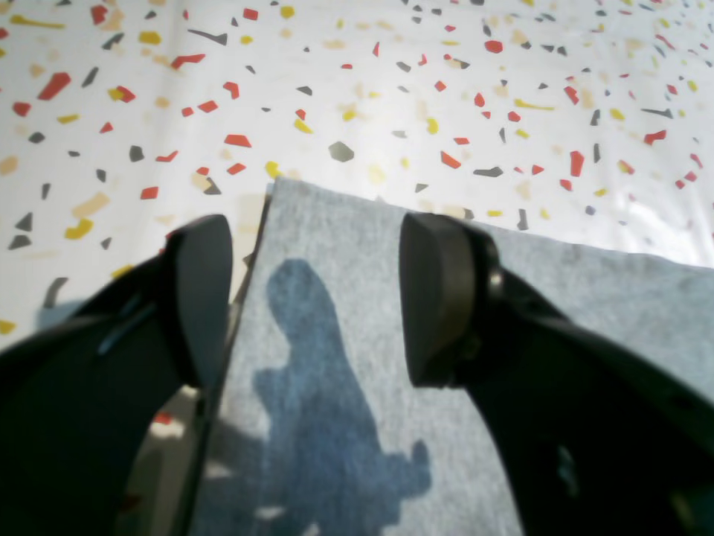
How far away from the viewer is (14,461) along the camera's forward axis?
4.9cm

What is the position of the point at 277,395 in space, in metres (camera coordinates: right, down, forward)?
(-0.032, 0.052, 0.161)

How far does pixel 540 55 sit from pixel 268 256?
0.830ft

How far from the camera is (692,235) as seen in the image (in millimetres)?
259

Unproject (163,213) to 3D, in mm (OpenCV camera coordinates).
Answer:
(-93, -26, 188)

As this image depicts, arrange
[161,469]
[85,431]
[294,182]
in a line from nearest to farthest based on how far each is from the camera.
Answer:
[85,431]
[161,469]
[294,182]

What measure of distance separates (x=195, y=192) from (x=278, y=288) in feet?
0.216

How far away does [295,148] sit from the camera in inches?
8.73

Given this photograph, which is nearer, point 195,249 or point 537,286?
point 195,249

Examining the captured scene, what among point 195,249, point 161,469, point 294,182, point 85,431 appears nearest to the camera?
point 85,431

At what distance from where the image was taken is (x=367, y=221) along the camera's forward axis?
21.2 centimetres

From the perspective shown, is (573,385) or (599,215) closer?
(573,385)

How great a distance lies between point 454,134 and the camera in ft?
0.833

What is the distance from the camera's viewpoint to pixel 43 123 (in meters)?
0.192

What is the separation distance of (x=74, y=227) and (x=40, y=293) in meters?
0.033

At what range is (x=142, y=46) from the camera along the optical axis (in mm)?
223

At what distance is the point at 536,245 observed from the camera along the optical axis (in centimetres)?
23.3

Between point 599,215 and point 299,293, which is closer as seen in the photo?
point 299,293

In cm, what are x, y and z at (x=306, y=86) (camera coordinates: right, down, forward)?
(-3.1, -10.8, 24.1)

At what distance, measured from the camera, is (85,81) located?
206 millimetres

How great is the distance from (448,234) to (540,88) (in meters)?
0.253

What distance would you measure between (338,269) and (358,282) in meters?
0.012

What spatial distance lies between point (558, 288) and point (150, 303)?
20.8 cm
